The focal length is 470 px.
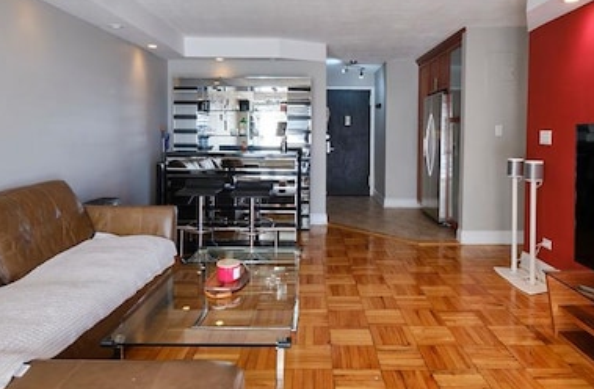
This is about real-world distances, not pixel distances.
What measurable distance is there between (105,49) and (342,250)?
3031 mm

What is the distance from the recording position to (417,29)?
4974mm

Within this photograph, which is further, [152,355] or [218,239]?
[218,239]

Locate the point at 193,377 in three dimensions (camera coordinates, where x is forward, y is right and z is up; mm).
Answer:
(1461, -304, -537)

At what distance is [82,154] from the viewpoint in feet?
12.8

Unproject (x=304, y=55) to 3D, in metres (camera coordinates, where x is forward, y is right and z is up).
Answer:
(5.92, 0.11, 1.80)

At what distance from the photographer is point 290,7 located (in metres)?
4.19

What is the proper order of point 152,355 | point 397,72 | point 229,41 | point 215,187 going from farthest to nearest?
point 397,72 > point 229,41 > point 215,187 > point 152,355

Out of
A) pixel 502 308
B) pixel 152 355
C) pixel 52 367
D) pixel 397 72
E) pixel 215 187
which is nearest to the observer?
pixel 52 367

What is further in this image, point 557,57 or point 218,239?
point 218,239

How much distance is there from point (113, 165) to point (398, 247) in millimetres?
3019

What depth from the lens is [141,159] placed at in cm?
525

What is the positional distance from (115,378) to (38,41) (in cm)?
275

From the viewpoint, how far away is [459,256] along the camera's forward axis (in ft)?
15.3

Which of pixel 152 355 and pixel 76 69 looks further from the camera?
pixel 76 69

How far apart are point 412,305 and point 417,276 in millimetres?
699

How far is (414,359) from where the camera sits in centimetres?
259

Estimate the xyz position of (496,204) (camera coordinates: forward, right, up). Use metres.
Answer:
(5.04, 2.18, -0.10)

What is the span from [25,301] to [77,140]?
2060 millimetres

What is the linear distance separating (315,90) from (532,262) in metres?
3.48

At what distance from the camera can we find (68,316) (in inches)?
79.5

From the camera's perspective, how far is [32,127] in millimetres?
3231

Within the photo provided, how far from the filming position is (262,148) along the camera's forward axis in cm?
628
